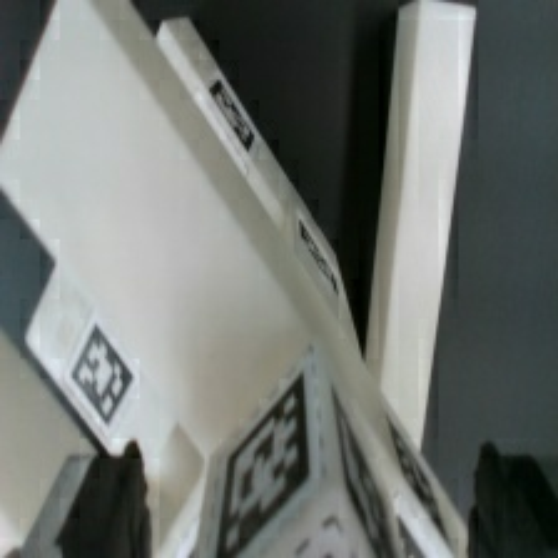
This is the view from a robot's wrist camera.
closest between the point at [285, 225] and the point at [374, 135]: point at [285, 225]
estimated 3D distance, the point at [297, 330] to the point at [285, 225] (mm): 57
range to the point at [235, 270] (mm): 88
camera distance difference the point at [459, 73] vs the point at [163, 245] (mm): 57
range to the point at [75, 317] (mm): 167
